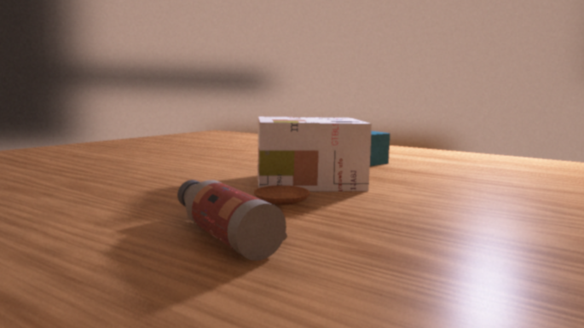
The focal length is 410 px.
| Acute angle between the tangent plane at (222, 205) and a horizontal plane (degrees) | 48 deg |
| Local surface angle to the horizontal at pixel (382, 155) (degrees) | 90 deg |
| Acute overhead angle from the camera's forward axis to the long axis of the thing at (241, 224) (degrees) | 36 deg |
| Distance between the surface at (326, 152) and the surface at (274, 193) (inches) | 3.6 inches |
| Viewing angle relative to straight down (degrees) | 80 deg |
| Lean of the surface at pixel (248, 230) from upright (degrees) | 0 deg |
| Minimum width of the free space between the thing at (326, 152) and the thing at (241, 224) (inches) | 4.1 inches |
